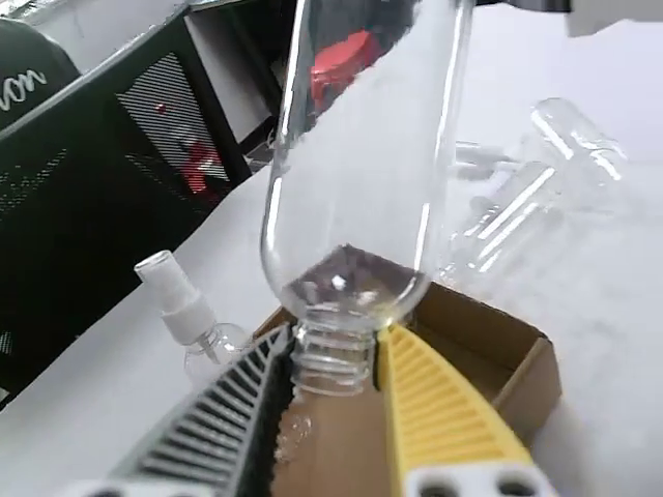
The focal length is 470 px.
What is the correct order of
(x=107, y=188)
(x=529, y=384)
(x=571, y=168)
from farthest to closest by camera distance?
(x=107, y=188) → (x=571, y=168) → (x=529, y=384)

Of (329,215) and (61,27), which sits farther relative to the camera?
(61,27)

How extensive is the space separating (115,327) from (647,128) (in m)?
0.48

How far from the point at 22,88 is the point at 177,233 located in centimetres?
33.3

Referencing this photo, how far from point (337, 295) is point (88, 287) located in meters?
0.58

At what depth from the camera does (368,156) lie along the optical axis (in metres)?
0.12

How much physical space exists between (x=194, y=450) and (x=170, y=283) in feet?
0.50

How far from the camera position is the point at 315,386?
0.12 m

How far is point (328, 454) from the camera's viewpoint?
10.41 inches

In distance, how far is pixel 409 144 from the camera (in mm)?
117

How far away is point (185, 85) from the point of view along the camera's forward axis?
56.4 cm

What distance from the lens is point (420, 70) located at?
4.60 inches

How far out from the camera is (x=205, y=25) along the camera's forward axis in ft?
6.19

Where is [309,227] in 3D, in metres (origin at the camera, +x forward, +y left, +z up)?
(0.119, 0.006, 0.006)

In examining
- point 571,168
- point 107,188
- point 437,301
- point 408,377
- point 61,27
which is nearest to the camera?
point 408,377

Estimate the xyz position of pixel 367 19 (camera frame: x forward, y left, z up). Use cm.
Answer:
(11.6, -0.9, 5.7)

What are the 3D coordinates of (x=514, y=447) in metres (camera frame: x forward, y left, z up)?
(0.083, -0.032, -0.035)

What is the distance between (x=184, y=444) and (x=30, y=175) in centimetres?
52.1

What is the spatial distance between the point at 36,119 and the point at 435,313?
44.4 centimetres

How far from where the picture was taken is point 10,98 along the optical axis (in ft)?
2.24

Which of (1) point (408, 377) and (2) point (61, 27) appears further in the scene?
(2) point (61, 27)

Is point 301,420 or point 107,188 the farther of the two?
point 107,188

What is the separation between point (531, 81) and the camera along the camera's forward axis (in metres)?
0.48
